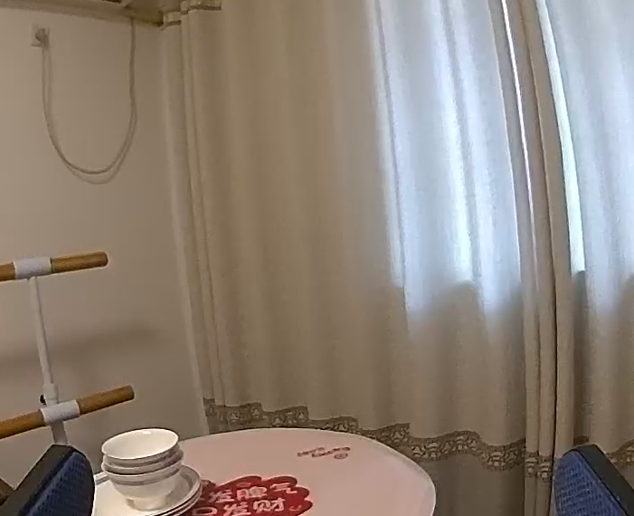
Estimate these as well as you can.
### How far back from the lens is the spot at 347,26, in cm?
177.2 cm

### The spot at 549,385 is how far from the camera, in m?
1.358 m

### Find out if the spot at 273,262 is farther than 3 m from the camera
No

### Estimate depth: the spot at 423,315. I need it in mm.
1624 mm

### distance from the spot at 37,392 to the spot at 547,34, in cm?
201.3 cm

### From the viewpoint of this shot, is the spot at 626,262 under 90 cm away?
No

